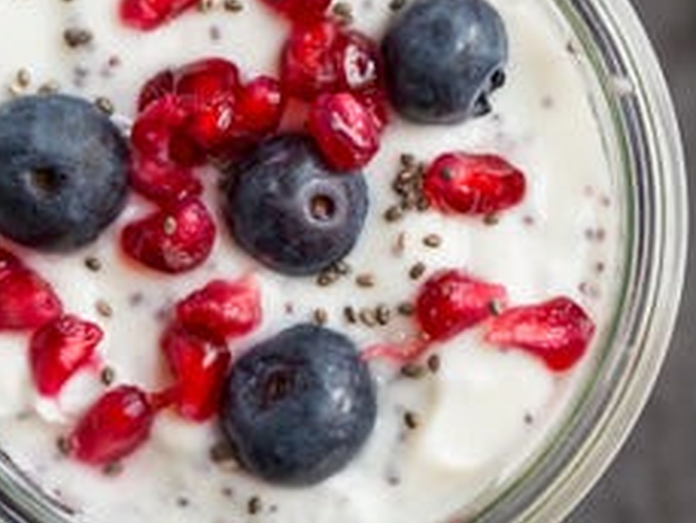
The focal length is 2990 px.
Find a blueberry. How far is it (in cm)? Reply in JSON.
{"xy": [299, 405], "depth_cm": 28.8}
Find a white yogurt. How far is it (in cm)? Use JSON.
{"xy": [135, 305], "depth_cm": 29.9}
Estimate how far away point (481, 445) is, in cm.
30.6
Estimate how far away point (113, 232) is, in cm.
29.9
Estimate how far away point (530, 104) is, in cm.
30.8
